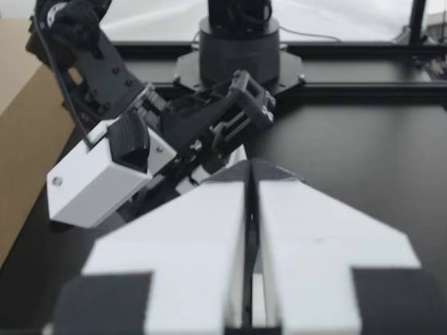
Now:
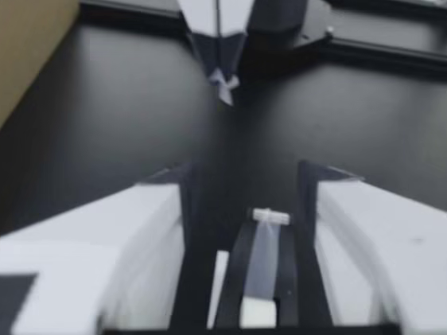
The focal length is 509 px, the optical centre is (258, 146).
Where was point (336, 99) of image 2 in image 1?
[318, 132]
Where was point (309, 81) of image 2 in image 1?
[293, 121]
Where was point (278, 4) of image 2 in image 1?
[256, 62]
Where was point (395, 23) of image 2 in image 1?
[360, 64]
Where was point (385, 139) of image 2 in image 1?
[365, 157]
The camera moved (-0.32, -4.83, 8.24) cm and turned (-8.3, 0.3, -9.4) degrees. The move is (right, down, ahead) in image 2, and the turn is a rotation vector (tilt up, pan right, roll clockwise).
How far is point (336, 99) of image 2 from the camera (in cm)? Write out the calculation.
In image 1: (318, 132)
Lens distortion: small
Without the rotation = (318, 132) rotated by (8.3, -0.3, 9.4) degrees = (324, 68)
Parallax in y = 68 - 99 = -31 px
Pixels from centre = 68 - 146 = -78 px
Depth = (focal length * move down - pixels from centre * move ahead) / parallax = (509 * (-4.83) - (-78) * 8.24) / (-31) = (-2458.47 - (-642.72)) / (-31) = -1815.75 / (-31) = 58.6 cm
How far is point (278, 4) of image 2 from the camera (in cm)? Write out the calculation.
In image 1: (256, 62)
Lens distortion: small
Without the rotation = (256, 62) rotated by (8.3, -0.3, 9.4) degrees = (274, -15)
Parallax in y = -15 - 4 = -19 px
Pixels from centre = -15 - 146 = -161 px
Depth = (focal length * move down - pixels from centre * move ahead) / parallax = (509 * (-4.83) - (-161) * 8.24) / (-19) = (-2458.47 - (-1326.64)) / (-19) = -1131.83 / (-19) = 59.6 cm
